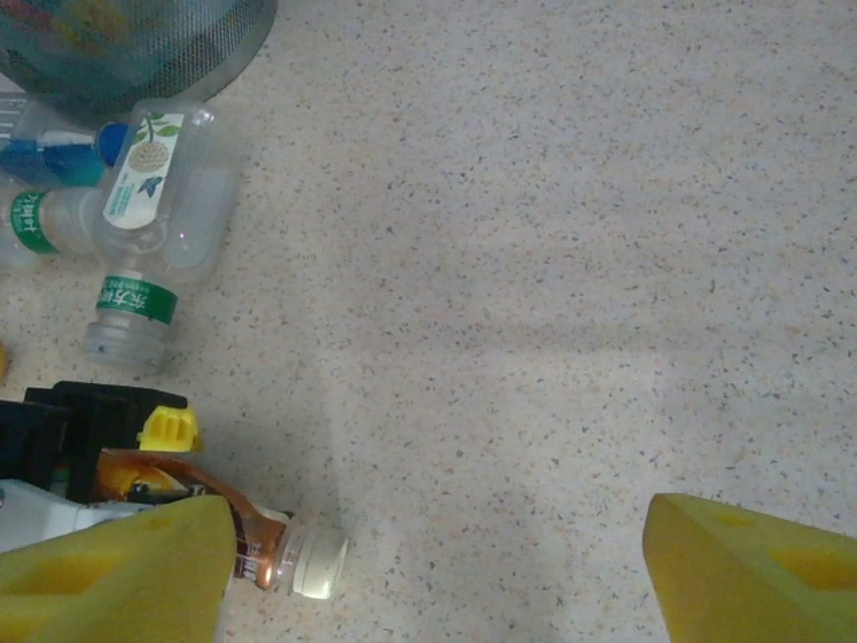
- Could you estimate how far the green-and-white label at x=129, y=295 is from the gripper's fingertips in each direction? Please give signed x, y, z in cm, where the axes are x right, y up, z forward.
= (-16.8, 5.2, 19.5)
